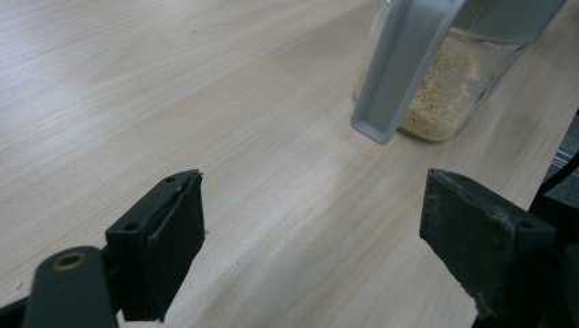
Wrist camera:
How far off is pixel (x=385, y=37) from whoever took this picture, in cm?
11.8
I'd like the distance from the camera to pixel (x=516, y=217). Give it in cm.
6.5
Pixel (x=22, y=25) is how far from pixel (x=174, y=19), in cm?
10.8
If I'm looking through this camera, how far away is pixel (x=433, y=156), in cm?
17.5
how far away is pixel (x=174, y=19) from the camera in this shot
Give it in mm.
241
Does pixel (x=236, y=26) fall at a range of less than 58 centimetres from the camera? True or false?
true
